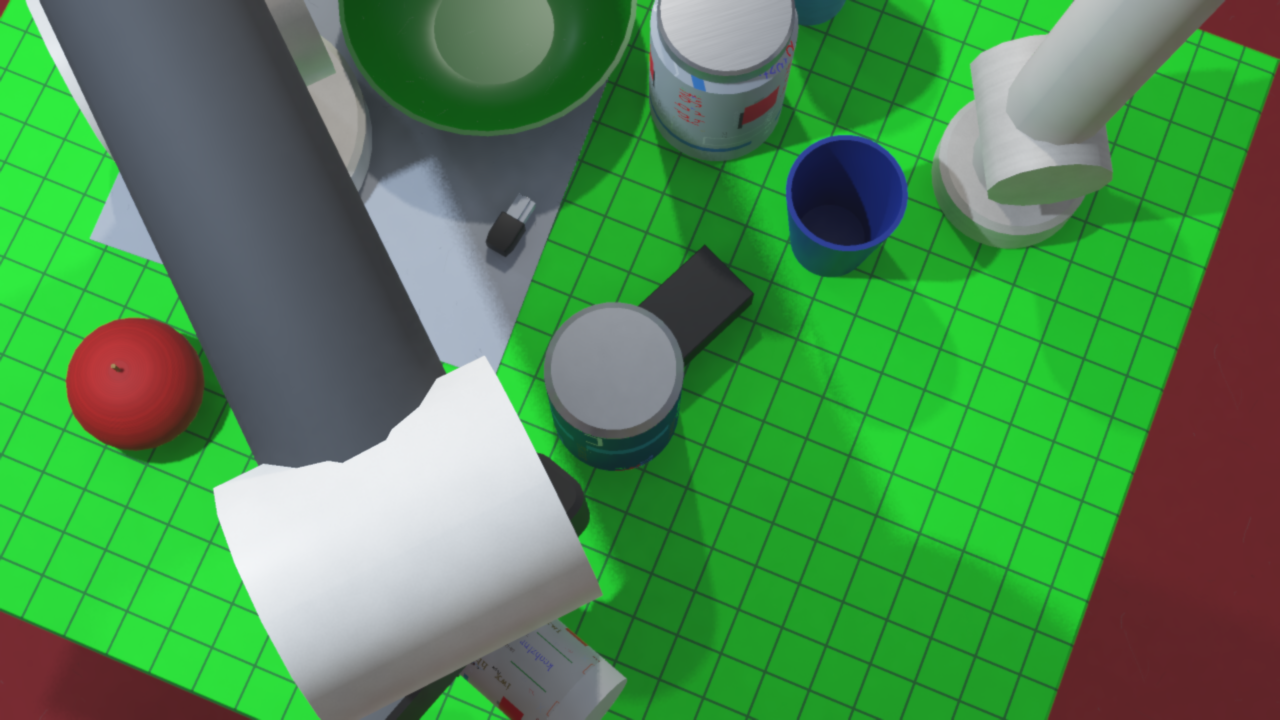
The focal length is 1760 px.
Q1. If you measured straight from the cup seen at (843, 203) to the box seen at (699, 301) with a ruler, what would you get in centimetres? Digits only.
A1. 11.0

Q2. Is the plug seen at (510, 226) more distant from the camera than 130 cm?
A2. No

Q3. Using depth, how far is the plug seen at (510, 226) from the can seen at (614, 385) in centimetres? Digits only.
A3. 16.3

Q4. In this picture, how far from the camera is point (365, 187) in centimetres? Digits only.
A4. 106.4

